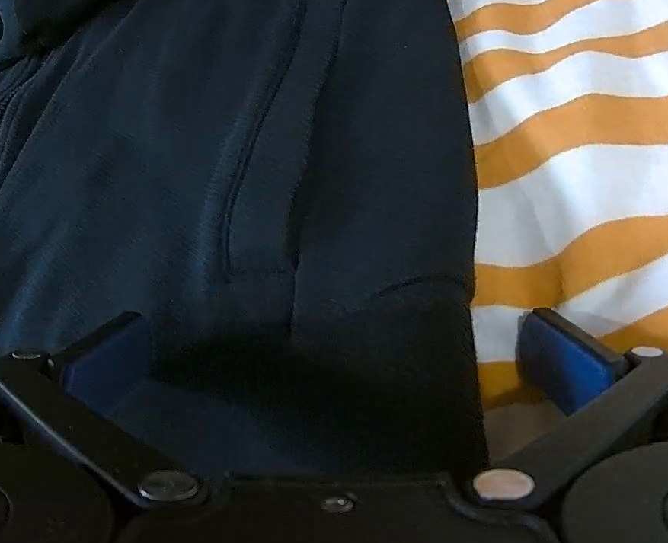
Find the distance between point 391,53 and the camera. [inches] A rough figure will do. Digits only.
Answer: 7
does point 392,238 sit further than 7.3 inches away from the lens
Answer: No
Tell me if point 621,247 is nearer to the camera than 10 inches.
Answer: Yes
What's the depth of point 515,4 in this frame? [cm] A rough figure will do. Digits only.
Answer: 17
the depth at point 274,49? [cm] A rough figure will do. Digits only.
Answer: 20
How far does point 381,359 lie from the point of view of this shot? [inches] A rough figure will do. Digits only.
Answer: 5
